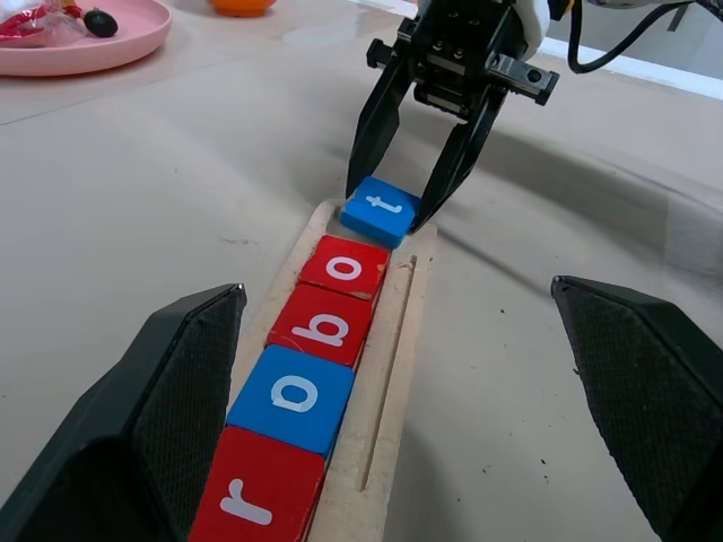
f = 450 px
> Judging by the image, how wide do you think the blue block at (x=292, y=400) is? Give it in metres. Roughly is fine. Number only.
0.03
> Please estimate how far the blue block at (x=292, y=400) lies from the long pale wooden tray at (x=350, y=514). Give it in metres. Roughly is fine. Number only.
0.04
